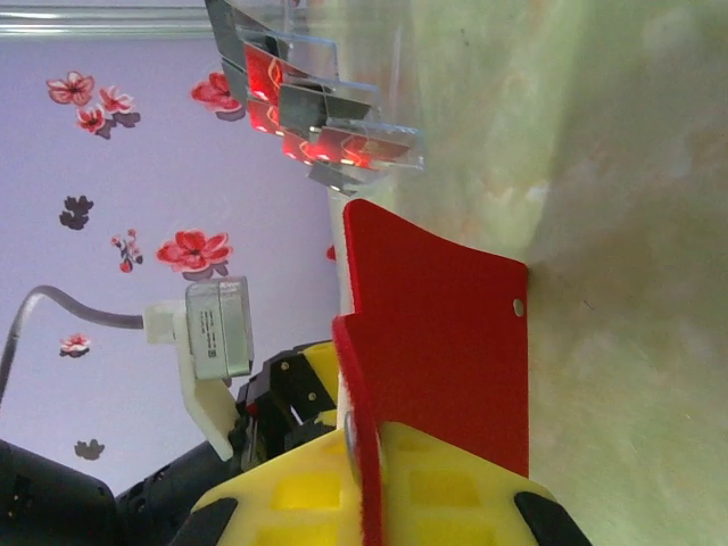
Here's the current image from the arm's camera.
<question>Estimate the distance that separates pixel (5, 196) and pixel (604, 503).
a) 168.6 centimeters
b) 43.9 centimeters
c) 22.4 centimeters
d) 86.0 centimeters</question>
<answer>d) 86.0 centimeters</answer>
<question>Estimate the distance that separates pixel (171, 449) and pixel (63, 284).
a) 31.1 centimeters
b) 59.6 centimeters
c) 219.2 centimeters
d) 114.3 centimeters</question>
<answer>a) 31.1 centimeters</answer>
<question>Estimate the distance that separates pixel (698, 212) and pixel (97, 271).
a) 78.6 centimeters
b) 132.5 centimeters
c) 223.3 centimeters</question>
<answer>a) 78.6 centimeters</answer>
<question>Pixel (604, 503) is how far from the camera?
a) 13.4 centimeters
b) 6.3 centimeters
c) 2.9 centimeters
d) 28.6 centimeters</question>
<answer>a) 13.4 centimeters</answer>
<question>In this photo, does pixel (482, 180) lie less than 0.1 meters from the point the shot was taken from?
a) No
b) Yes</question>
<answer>a) No</answer>
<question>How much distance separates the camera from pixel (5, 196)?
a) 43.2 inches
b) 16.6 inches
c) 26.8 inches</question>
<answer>c) 26.8 inches</answer>
